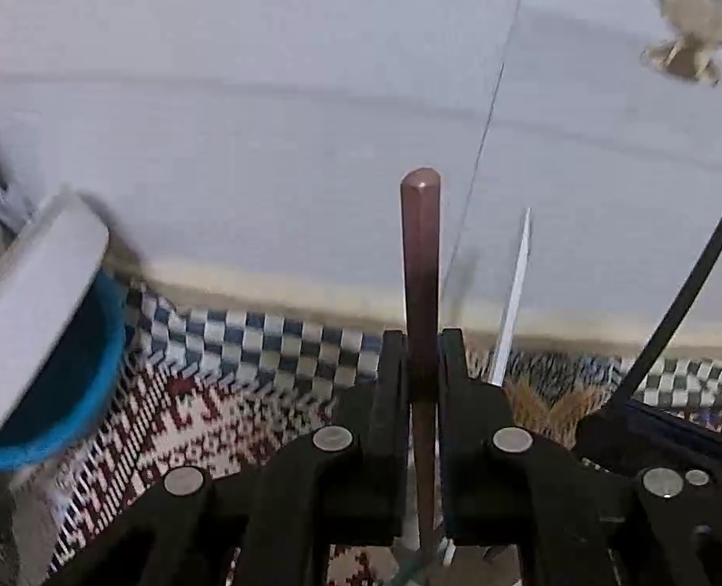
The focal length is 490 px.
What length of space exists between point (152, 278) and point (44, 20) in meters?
0.21

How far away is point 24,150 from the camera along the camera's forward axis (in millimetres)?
300

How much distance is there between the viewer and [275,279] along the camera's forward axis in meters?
0.36

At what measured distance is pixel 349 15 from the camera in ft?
0.68

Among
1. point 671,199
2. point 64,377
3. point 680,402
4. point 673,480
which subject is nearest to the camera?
point 673,480

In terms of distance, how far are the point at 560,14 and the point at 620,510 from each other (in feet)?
0.71

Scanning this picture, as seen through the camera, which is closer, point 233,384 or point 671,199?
point 671,199

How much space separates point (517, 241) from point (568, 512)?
0.26m

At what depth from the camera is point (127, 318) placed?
36.2cm

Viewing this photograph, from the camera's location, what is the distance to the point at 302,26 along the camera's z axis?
0.22 meters

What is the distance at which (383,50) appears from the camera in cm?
22.0

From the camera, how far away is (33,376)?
20.0cm

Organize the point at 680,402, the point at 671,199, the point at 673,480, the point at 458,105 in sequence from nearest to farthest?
the point at 673,480
the point at 458,105
the point at 671,199
the point at 680,402

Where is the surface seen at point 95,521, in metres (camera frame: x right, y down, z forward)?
(-0.185, 0.162, 0.270)

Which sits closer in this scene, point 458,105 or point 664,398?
point 458,105

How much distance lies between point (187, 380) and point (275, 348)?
7.4 cm

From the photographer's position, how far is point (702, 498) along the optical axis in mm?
61

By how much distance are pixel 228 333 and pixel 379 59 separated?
0.760 feet

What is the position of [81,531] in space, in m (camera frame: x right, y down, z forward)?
(-0.196, 0.169, 0.264)

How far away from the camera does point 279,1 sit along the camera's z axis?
0.21 metres

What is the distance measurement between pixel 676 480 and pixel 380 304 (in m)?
0.30

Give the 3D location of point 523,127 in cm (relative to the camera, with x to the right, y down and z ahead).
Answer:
(8.8, -8.9, 24.1)

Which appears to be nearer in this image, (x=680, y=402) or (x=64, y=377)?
(x=64, y=377)
